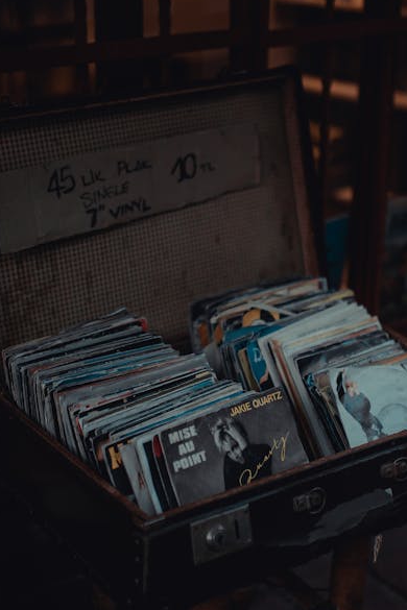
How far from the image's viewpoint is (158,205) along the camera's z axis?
7.10 feet

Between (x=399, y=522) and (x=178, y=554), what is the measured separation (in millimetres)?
452

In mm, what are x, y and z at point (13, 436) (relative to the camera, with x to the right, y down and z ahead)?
(-364, 251, 1946)

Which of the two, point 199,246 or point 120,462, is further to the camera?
point 199,246

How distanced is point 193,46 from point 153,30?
1728 mm

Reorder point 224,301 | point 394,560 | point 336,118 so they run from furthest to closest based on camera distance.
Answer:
point 336,118 → point 394,560 → point 224,301

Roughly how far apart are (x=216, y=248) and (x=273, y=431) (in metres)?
0.61

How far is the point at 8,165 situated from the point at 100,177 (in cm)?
20

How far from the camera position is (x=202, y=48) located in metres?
2.31

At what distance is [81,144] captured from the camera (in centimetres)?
206

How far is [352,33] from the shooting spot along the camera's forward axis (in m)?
2.60

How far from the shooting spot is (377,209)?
2.90m

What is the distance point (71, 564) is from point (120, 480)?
81cm

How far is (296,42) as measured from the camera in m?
2.45

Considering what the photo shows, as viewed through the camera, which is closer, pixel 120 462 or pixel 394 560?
pixel 120 462

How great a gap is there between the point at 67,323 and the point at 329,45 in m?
1.07

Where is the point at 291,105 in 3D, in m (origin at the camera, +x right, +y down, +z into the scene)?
(0.20, -0.46, 2.30)

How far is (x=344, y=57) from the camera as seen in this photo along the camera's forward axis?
4.16 m

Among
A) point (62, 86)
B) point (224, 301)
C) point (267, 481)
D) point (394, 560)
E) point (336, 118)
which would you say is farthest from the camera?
point (62, 86)

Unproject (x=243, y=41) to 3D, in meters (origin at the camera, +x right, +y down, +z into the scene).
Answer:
(0.10, -0.64, 2.42)

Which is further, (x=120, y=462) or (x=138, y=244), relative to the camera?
(x=138, y=244)

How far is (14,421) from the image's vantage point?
1.92 meters

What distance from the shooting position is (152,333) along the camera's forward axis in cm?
213
